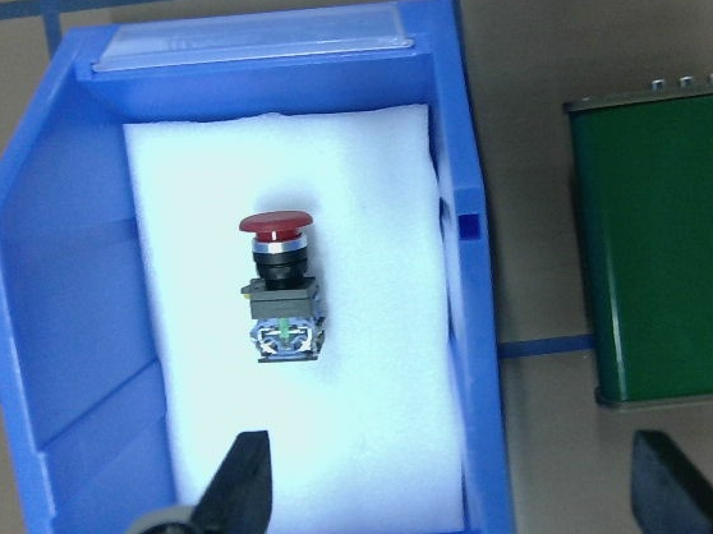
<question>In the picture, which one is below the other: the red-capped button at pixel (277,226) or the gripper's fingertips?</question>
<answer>The gripper's fingertips.</answer>
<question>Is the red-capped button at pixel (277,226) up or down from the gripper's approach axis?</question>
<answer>up</answer>
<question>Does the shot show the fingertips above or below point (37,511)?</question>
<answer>Above.</answer>
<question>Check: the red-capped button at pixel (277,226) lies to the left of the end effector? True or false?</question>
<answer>True.</answer>
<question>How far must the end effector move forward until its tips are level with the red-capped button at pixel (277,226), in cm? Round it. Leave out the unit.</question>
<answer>15</answer>
